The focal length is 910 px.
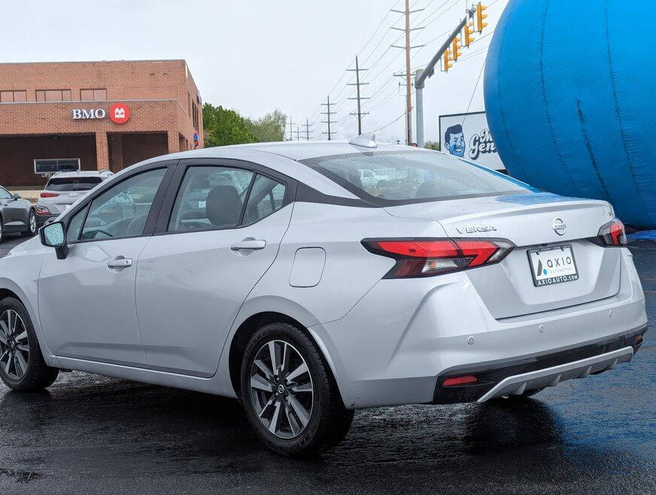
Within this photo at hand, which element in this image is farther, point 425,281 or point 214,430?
point 214,430

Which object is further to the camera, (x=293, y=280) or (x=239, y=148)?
(x=239, y=148)

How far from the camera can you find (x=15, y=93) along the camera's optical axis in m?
64.8

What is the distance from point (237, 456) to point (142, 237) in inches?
58.9

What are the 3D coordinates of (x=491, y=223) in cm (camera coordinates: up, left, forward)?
(11, -76, 424)

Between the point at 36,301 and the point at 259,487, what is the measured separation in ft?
8.54

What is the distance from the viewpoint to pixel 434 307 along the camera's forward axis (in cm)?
410

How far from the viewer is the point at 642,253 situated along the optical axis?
14041mm

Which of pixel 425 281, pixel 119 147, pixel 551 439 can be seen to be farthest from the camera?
pixel 119 147

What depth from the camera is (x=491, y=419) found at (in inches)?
211

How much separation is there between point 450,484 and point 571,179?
12.8m

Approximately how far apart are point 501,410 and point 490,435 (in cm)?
55

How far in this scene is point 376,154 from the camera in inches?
211

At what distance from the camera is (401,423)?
17.7 ft

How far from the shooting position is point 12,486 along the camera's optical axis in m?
4.44

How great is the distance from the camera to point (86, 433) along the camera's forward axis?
17.7 feet

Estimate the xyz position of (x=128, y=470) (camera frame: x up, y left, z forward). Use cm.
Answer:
(-114, 102, 465)

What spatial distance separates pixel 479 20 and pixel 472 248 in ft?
82.1

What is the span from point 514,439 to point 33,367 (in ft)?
11.1

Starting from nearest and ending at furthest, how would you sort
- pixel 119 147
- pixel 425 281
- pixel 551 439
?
1. pixel 425 281
2. pixel 551 439
3. pixel 119 147

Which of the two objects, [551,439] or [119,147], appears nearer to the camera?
[551,439]

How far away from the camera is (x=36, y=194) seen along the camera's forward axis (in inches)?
2031

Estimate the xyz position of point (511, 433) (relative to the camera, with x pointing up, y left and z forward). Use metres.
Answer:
(-1.03, -1.02, 5.05)
